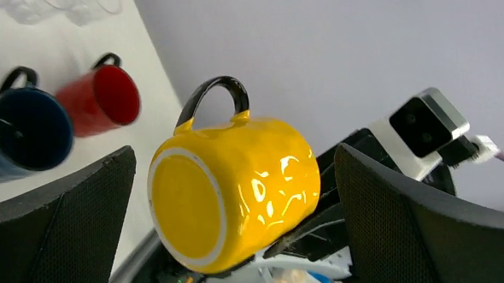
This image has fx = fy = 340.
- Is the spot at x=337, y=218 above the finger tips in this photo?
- No
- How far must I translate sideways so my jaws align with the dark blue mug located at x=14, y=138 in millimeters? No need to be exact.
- Left: 257mm
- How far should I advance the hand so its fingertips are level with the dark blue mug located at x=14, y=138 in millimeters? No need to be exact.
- About 142mm
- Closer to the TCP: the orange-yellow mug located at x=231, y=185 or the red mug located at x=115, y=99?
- The orange-yellow mug
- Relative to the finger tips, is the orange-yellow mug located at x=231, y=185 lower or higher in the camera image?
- Lower
